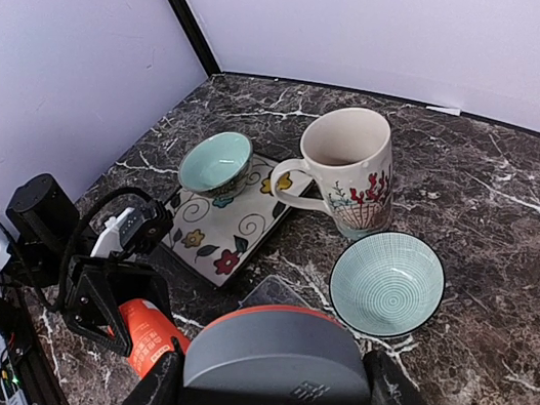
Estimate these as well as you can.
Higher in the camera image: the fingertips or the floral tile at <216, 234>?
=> the floral tile at <216, 234>
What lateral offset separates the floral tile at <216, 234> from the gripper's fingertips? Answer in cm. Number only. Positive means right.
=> -8.1
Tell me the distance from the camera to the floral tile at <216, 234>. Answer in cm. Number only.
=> 49.6
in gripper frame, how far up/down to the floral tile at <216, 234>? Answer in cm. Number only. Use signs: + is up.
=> -18.1
